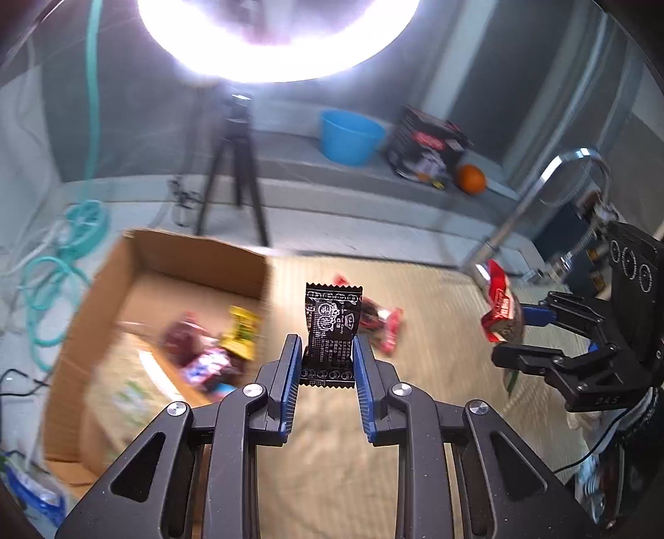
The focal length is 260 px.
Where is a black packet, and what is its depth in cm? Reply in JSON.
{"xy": [333, 309], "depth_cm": 12.3}
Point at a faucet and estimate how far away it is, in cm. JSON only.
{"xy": [471, 266], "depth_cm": 37.2}
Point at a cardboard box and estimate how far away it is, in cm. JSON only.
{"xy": [155, 275], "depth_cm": 24.0}
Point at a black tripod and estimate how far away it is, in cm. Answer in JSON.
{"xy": [236, 137], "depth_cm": 23.6}
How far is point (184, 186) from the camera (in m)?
0.358
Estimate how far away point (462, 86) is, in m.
0.358
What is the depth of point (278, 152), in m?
0.376
